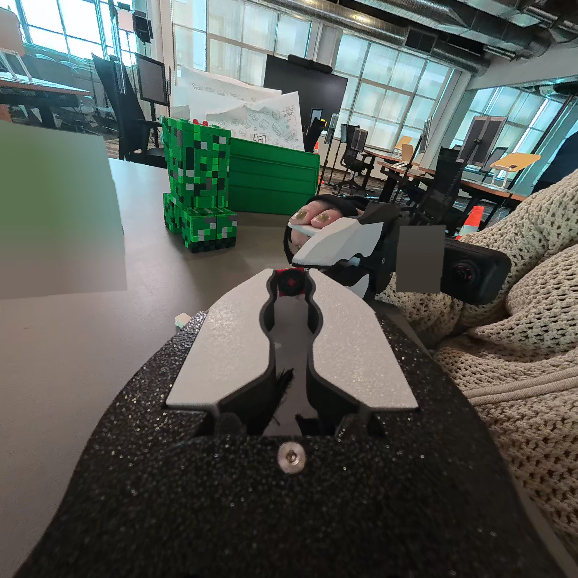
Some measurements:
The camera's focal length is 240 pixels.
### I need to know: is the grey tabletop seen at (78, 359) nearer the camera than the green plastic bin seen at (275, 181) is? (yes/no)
yes

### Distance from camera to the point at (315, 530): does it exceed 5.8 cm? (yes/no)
no

